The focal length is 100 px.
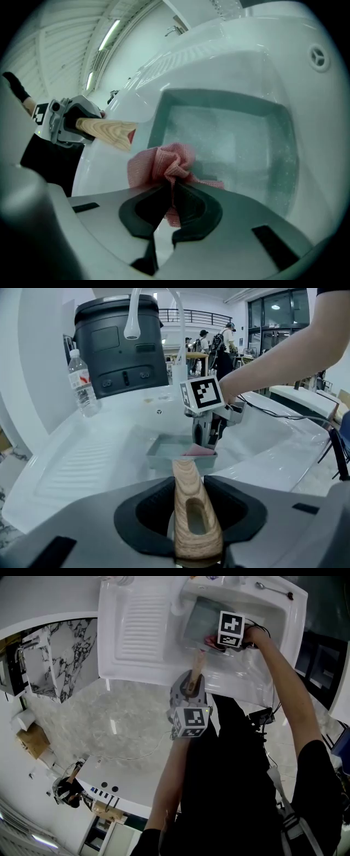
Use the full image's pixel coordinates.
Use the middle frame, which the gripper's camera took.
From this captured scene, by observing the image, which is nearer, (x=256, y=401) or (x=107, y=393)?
(x=256, y=401)

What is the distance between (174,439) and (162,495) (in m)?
0.326

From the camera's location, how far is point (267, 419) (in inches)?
8.94

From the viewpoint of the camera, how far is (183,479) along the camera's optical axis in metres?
0.104

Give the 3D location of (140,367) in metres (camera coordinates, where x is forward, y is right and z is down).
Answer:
(0.585, -0.220, -0.367)

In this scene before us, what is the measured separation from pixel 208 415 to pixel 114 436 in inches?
10.84

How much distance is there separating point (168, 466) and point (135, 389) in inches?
22.74

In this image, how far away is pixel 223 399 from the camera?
18.7 cm

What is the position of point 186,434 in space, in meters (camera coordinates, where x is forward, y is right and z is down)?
(0.405, 0.044, 0.027)

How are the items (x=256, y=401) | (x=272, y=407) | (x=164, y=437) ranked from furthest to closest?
(x=164, y=437) → (x=256, y=401) → (x=272, y=407)

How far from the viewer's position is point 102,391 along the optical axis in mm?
567

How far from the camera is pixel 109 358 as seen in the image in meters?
0.491

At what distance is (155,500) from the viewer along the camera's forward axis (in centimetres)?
7.2

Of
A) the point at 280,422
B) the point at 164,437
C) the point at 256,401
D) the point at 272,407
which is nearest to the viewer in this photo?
the point at 280,422

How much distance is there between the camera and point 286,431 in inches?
6.65

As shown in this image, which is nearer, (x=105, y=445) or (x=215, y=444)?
(x=215, y=444)

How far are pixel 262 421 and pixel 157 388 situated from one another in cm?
41.7

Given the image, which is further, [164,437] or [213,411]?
[164,437]

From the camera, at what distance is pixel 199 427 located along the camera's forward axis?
241mm

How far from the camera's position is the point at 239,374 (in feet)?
0.612

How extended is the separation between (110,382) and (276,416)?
31.33 inches

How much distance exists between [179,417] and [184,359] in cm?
21.0

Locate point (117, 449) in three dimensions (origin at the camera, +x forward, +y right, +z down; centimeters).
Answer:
(24.3, -14.2, 5.2)
